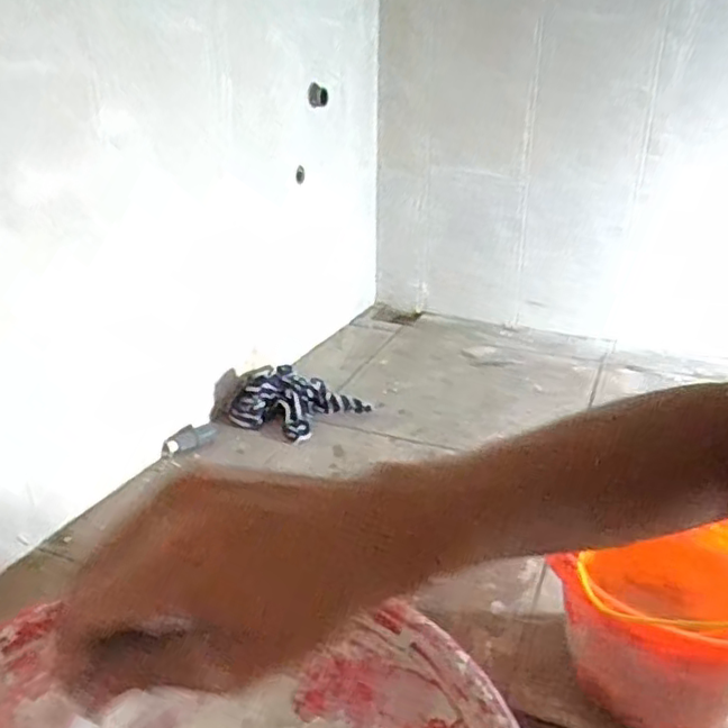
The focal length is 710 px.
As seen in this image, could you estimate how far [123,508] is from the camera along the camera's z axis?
43.29 inches

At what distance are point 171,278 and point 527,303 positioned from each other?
0.90 m

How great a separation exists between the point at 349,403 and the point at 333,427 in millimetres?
74

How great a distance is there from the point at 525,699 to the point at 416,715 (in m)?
0.53

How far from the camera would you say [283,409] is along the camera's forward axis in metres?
1.34

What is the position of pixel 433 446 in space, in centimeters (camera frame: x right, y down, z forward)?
(12.7, 15.2, 130.4)

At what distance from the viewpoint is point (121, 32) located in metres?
1.03

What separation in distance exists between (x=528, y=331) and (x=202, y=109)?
97.6 centimetres

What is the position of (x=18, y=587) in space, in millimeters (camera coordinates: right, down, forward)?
(-474, 306, 969)

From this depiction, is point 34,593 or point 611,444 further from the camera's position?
point 34,593

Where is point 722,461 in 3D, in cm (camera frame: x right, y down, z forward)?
(18.7, 5.1, 36.9)

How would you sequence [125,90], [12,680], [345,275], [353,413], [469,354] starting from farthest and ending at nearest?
[345,275], [469,354], [353,413], [125,90], [12,680]

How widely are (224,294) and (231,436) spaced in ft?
2.11

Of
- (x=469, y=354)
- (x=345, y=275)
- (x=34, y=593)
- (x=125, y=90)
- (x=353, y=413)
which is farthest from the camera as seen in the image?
(x=345, y=275)

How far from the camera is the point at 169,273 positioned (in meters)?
1.74

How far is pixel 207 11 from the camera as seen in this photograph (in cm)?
111.6

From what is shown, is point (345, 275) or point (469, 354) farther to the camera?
point (345, 275)

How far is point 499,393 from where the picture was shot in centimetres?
142.9

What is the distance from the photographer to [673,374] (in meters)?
1.63

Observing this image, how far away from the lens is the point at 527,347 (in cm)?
172.5

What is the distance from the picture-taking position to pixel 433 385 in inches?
58.61

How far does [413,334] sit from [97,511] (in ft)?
3.10

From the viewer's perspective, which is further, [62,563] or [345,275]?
[345,275]
